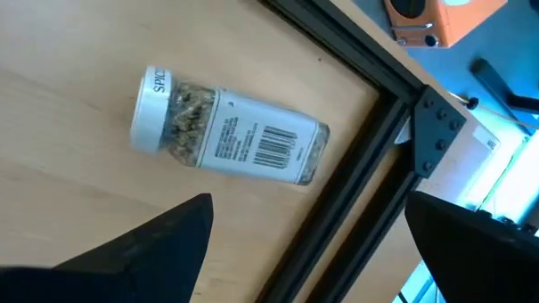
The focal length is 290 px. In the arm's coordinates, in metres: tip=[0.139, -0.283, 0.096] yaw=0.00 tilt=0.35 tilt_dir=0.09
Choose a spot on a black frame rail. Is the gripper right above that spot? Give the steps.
Black frame rail: pixel (355, 233)
Where the gripper would land: (262, 161)
Offset right in the image ≈ 0.100 m
Offset up in the image ≈ -0.095 m
Image right, in the arm's axes = (cos(yaw), sin(yaw)) = (cos(0.00), sin(0.00)) = (1.000, 0.000)
Image up, in the arm's axes = (-sin(yaw), cos(yaw)) = (0.000, 1.000)
Move = offset right × image right + offset up × image up = 0.100 × (1.000, 0.000) + (-0.095) × (0.000, 1.000) = (0.100, -0.095) m
New position = tip + move = (0.139, -0.283) + (0.100, -0.095) = (0.239, -0.378) m
Distance to move = √(0.100² + (-0.095)²) = 0.138 m
Lined up (within 0.02 m)? 0.138 ≥ 0.02, so no
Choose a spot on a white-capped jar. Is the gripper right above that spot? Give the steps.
White-capped jar: pixel (228, 138)
Where the gripper would land: (262, 161)
Offset right in the image ≈ -0.018 m
Offset up in the image ≈ 0.016 m
Image right, in the arm's axes = (cos(yaw), sin(yaw)) = (cos(0.00), sin(0.00)) = (1.000, 0.000)
Image up, in the arm's axes = (-sin(yaw), cos(yaw)) = (0.000, 1.000)
Move = offset right × image right + offset up × image up = -0.018 × (1.000, 0.000) + 0.016 × (0.000, 1.000) = (-0.018, 0.016) m
New position = tip + move = (0.139, -0.283) + (-0.018, 0.016) = (0.121, -0.267) m
Distance to move = √((-0.018)² + 0.016²) = 0.024 m
Lined up (within 0.02 m)? 0.024 ≥ 0.02, so no
